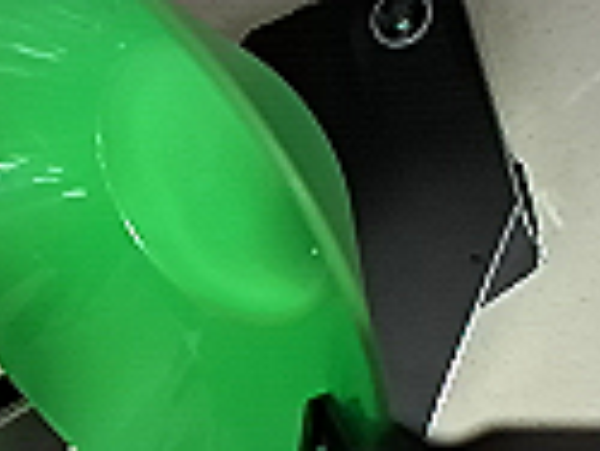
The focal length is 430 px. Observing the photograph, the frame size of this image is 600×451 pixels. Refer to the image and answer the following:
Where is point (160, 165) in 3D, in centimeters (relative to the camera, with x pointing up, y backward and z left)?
(2.6, -18.5, 6.1)

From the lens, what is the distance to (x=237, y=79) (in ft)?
0.320

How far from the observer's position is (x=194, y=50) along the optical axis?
3.75 inches

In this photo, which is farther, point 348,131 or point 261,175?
point 348,131

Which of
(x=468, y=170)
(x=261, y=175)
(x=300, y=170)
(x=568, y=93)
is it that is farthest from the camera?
(x=568, y=93)

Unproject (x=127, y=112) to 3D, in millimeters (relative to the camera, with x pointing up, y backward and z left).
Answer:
(48, -180, 73)

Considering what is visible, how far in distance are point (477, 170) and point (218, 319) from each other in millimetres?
316

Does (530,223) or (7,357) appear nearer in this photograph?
(7,357)

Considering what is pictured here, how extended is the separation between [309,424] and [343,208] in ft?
0.188

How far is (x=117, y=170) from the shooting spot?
0.193 metres

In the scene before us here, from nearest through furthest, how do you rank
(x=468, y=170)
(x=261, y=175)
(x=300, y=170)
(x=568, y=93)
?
(x=300, y=170) → (x=261, y=175) → (x=468, y=170) → (x=568, y=93)

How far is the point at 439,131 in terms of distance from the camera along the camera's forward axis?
0.428m

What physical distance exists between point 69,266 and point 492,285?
376mm

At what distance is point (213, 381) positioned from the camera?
18.9 cm

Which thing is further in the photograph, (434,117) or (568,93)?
(568,93)

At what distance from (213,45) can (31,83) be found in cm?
11.5

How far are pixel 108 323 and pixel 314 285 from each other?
104 millimetres

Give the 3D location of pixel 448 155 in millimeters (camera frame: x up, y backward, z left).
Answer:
(67, -425, -142)

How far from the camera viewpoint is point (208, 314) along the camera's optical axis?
19.6cm

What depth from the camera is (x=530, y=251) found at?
1.425 ft

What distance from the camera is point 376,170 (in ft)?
1.458

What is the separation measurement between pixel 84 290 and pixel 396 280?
1.032 feet

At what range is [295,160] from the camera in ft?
0.331
